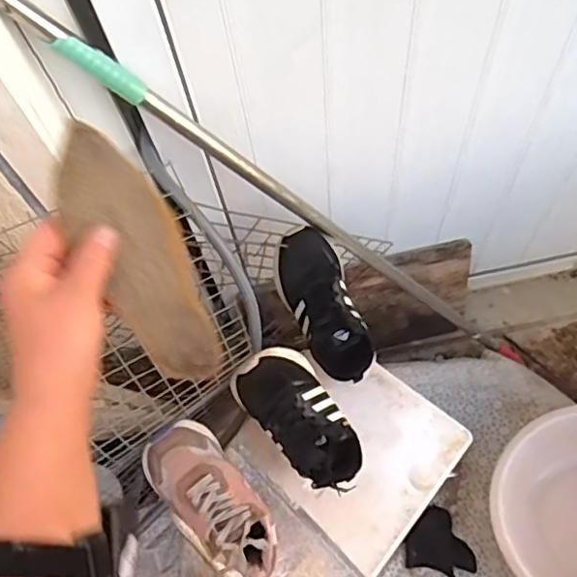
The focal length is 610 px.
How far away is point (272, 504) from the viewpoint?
878mm

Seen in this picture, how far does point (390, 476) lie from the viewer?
34.75 inches

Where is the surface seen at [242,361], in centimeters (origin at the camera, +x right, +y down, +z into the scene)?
(-5.5, 8.8, 73.3)

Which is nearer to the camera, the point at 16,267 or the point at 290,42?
the point at 16,267

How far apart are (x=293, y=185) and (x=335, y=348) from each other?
25.1 centimetres

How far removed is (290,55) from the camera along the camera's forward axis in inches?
27.37

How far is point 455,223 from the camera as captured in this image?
3.568ft

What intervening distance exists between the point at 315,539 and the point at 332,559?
0.035 m

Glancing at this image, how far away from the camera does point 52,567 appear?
1.094ft

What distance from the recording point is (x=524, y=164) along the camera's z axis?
0.962 m

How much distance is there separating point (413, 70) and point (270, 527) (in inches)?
23.51

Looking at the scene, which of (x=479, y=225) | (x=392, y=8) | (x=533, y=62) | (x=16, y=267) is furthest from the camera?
(x=479, y=225)

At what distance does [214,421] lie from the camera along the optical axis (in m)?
1.109

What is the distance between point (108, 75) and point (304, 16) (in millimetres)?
212

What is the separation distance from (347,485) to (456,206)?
0.503 m

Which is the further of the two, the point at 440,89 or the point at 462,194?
the point at 462,194

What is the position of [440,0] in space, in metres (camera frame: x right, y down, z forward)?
(0.162, -0.306, 0.648)

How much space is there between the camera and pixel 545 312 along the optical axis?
1378mm

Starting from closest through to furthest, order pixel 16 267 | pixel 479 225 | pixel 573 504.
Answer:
pixel 16 267, pixel 573 504, pixel 479 225

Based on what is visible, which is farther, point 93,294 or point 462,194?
point 462,194

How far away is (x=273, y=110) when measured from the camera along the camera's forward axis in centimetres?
77.4

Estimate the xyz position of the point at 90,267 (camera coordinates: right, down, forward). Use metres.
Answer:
(-0.125, -0.013, 0.386)

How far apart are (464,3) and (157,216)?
451mm
